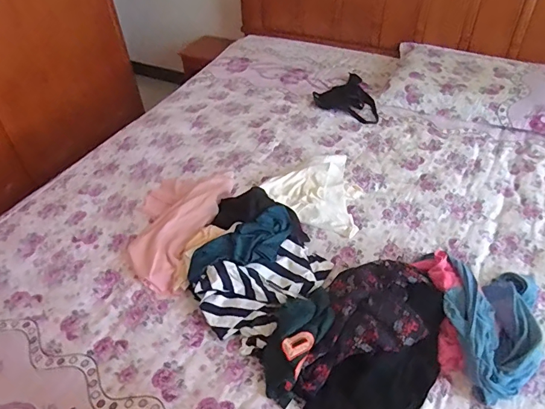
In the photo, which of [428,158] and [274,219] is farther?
[428,158]

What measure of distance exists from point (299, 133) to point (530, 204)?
81.6 cm

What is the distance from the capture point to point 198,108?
6.053ft

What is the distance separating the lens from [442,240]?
1.216m

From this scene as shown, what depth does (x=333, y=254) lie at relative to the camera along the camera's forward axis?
46.43 inches

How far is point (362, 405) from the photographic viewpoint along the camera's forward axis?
0.860m

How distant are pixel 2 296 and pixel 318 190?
0.922 meters

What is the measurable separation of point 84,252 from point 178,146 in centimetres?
57.6

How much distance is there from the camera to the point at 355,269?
1.068 m

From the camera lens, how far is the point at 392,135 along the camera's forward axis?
1.612m

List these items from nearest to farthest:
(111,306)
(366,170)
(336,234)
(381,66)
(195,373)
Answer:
(195,373), (111,306), (336,234), (366,170), (381,66)

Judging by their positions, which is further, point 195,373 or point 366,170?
point 366,170

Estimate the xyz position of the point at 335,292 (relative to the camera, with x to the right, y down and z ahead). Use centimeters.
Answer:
(15.3, 21.3, 103.6)

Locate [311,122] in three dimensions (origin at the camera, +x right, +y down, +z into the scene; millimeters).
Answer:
(158, -328, 1703)

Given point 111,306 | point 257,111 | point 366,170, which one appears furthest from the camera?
point 257,111

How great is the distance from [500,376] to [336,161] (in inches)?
33.31

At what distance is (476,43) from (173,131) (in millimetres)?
1414

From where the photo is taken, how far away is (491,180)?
1394 mm

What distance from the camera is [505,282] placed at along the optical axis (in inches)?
41.51

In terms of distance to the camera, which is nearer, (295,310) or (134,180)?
(295,310)

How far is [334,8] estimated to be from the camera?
2.236 meters

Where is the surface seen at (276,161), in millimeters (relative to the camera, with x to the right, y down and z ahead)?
(14, -154, 1522)

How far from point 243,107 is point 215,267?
0.979m
